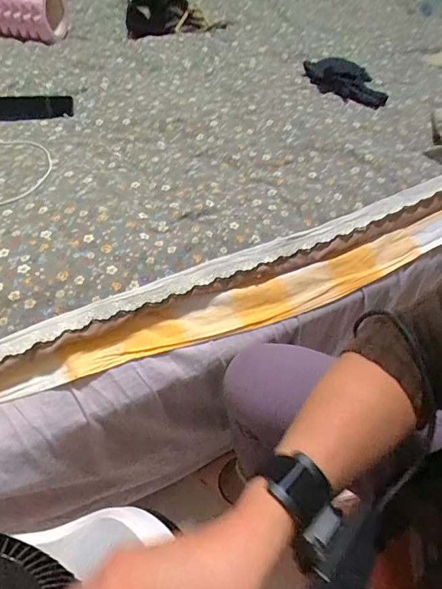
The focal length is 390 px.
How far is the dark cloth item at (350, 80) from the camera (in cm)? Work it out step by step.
Edges: (303, 67), (388, 95)
Actual size ≈ 17.8 cm
Size in the image = √((388 - 303)² + (95 - 67)²) = 89 px
Depth = focal length · actual size / size in the image = 390 · 17.8 / 89 = 78.0 cm
